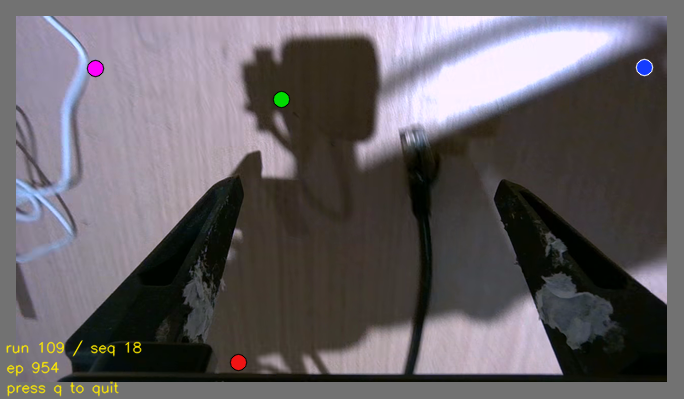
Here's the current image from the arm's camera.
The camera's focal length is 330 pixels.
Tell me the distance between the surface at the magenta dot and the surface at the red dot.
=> About 21.7 cm.
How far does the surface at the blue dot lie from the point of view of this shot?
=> About 13.5 cm.
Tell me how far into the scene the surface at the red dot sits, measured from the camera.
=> About 24.5 cm.
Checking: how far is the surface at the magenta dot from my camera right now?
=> About 19.7 cm.
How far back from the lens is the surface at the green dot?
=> About 17.8 cm.
